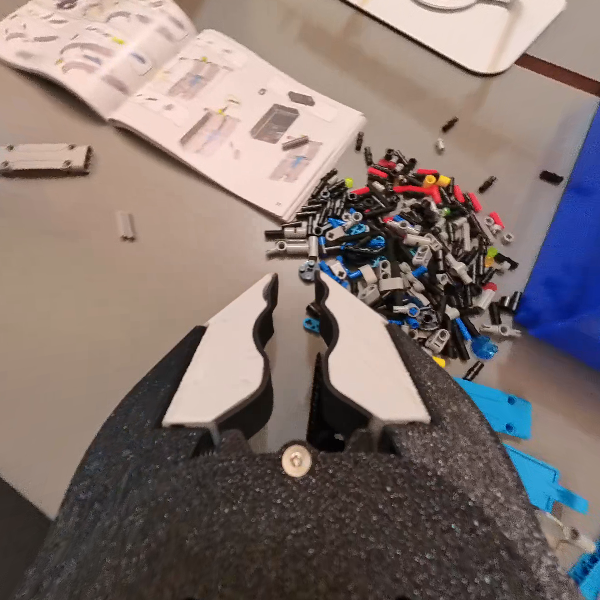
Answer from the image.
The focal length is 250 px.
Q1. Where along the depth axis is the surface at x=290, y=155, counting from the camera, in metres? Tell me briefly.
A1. The surface at x=290, y=155 sits 0.210 metres from the camera.

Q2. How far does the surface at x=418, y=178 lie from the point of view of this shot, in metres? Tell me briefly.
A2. The surface at x=418, y=178 is at a depth of 0.206 metres.

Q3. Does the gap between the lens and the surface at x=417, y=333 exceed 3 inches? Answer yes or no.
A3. Yes.

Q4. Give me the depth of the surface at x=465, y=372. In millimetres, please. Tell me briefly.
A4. From the lens, the surface at x=465, y=372 is about 167 millimetres away.

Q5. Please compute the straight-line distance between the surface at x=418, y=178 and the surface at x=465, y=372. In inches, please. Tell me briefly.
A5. The distance from the surface at x=418, y=178 to the surface at x=465, y=372 is 6.0 inches.

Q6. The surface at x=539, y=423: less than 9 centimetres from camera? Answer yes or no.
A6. No.

